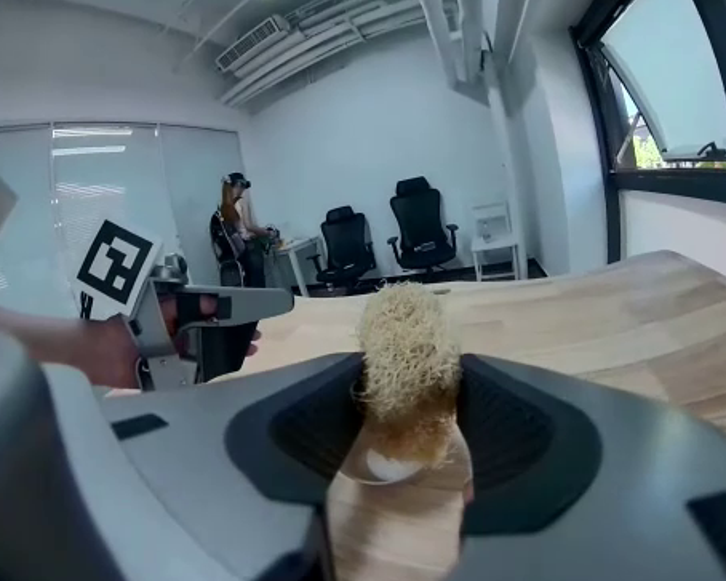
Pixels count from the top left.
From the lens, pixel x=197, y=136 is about 7.5 ft away.
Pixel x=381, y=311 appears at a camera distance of 0.4 ft.
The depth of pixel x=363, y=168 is 8.0 ft.
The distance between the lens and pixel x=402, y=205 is 7.5 ft.
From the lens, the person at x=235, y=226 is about 8.3 ft away.
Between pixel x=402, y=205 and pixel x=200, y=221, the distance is 7.6 ft.
